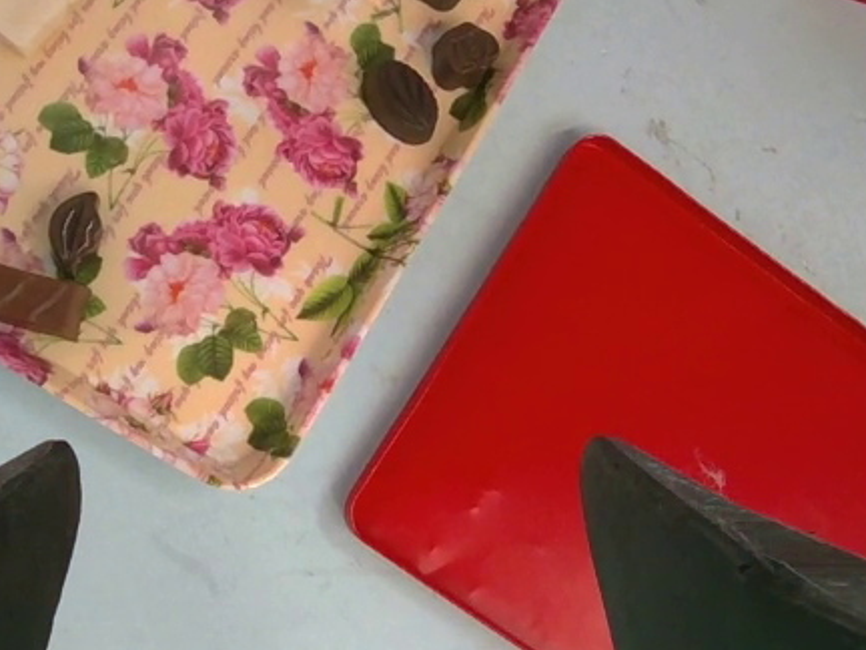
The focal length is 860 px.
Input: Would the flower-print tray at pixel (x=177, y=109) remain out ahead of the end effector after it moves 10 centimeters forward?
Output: Yes
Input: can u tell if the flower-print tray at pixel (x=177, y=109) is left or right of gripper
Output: Left
